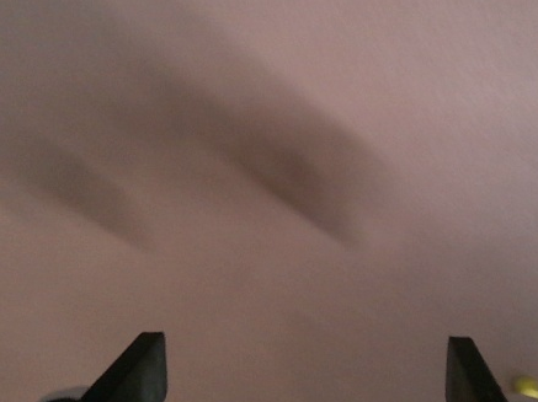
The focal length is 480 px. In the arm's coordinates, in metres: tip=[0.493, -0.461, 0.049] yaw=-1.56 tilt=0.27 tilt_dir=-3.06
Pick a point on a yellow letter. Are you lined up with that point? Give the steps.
Yellow letter: pixel (529, 386)
Where the gripper would land: (312, 271)
Gap right in the image ~ 0.109 m
Gap up in the image ~ -0.070 m
Image right, in the arm's axes = (cos(yaw), sin(yaw)) = (cos(-1.56), sin(-1.56)) = (0.011, -1.000)
Image up, in the arm's axes = (-sin(yaw), cos(yaw)) = (1.000, 0.011)
Move = gap right * image right + gap up * image up = 0.109 * (0.011, -1.000) + (-0.070) * (1.000, 0.011) = (-0.069, -0.110) m
Target = tip + move = (0.493, -0.461) + (-0.069, -0.110) = (0.424, -0.571) m
Length of the move = sqrt((-0.069)**2 + (-0.110)**2) = 0.130 m
Lined up (within 0.02 m)? 0.130 >= 0.02, so no
